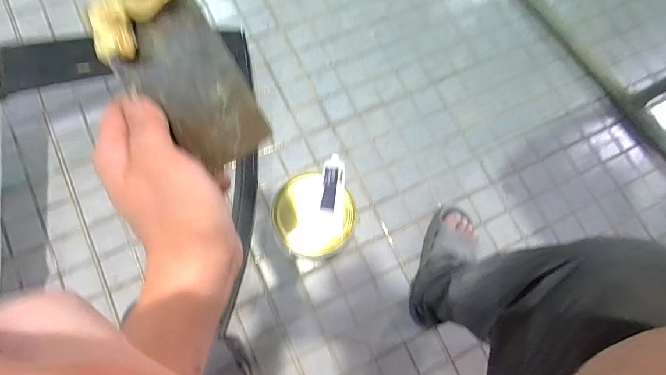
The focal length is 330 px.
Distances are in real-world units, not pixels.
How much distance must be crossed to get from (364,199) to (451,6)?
0.64m

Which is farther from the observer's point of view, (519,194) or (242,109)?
(519,194)

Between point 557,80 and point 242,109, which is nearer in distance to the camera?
point 242,109

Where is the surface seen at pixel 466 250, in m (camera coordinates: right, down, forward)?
(0.305, 0.143, 0.755)

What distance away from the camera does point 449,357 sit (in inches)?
29.56

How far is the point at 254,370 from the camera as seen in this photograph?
708 millimetres

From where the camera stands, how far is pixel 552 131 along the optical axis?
0.93 m

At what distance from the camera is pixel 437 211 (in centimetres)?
82.1

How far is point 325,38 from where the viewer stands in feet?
2.99

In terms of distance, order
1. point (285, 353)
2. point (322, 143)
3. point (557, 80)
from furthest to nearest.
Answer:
point (557, 80), point (322, 143), point (285, 353)

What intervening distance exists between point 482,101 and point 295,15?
0.57 meters

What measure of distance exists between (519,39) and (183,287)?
1.11 m

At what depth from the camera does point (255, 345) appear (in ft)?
2.37

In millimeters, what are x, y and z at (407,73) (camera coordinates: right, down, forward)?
(204, -312, 908)

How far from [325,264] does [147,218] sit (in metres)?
0.63

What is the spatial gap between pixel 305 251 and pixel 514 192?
572 millimetres

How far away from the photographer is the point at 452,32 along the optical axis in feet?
3.14

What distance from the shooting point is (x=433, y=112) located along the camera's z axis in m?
0.89

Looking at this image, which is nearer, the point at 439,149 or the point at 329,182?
the point at 329,182

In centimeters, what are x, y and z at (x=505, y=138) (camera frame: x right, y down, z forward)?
(47.7, -13.6, 91.5)

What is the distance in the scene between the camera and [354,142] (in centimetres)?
84.3

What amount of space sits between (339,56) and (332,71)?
0.05 meters

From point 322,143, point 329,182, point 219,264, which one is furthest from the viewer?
point 322,143
